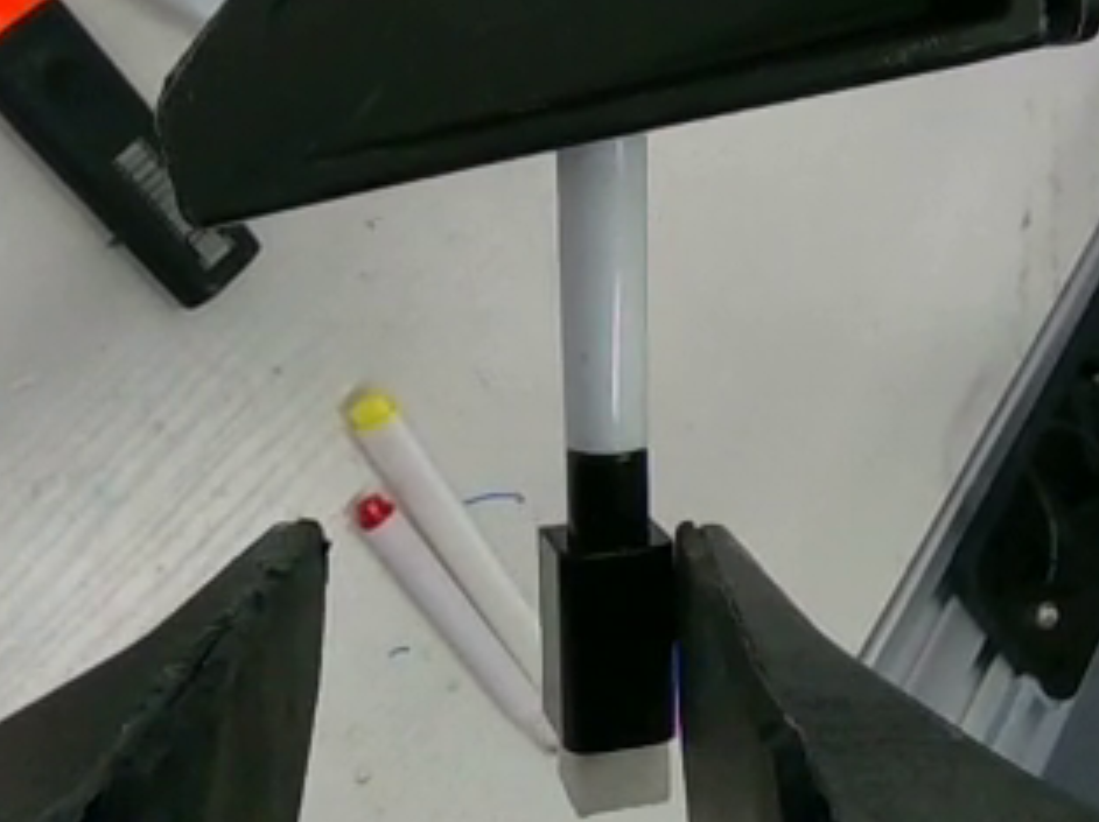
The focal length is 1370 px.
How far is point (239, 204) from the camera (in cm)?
12.9
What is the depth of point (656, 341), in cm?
40.3
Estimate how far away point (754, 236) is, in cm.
43.1
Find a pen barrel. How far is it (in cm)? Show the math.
Location: (47, 75)
Edge pixels: (8, 33), (232, 274)
Span in the image = sqrt((232 - 8)**2 + (274 - 33)**2) = 329 px
Physical span ~ 7.0 cm
Distance from the camera = focal length * physical span / span in the image = 1370 * 7.0 / 329 = 29.1 cm
